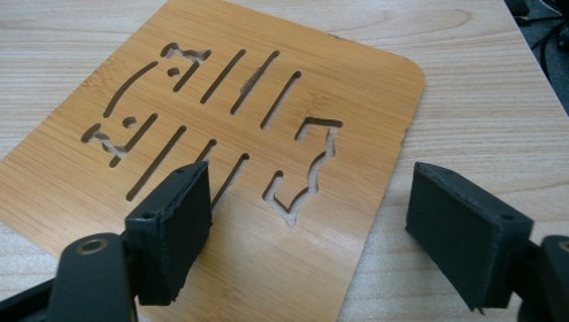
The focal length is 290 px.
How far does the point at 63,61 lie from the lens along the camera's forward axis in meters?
0.146

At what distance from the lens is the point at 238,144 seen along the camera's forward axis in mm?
120

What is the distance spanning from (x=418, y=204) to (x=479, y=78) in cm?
8.7

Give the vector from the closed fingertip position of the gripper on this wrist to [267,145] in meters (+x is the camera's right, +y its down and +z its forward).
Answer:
(-0.015, -0.013, 0.007)

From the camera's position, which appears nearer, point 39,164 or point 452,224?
point 452,224

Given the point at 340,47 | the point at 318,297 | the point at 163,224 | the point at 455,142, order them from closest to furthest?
1. the point at 163,224
2. the point at 318,297
3. the point at 455,142
4. the point at 340,47

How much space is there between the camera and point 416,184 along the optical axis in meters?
0.084

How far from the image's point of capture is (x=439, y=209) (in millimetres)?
75

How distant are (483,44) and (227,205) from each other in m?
0.144

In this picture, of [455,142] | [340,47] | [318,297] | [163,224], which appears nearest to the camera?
[163,224]

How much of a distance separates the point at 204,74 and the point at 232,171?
0.053m

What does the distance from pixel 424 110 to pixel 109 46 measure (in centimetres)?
15.8

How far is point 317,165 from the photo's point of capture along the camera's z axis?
4.57 inches

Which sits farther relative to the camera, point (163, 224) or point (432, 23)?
point (432, 23)

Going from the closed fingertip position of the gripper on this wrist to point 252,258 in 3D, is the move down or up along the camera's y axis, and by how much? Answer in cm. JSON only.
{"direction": "down", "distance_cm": 2.7}

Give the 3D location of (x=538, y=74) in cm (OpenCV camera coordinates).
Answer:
(11.7, -4.0, 13.3)

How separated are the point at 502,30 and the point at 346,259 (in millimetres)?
143

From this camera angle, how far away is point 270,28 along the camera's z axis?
5.90 inches

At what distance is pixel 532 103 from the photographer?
0.411 feet

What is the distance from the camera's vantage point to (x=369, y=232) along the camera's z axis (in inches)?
4.03

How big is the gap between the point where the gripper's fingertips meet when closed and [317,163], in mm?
8

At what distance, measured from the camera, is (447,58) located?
0.456 ft

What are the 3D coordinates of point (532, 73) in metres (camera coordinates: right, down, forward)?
(0.114, -0.040, 0.133)

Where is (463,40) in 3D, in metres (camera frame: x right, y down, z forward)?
(0.090, -0.060, 0.144)

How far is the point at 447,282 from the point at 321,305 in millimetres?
42

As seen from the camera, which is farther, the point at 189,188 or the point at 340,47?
the point at 340,47

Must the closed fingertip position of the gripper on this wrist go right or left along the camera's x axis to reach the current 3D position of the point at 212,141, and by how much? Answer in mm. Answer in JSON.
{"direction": "left", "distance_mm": 39}
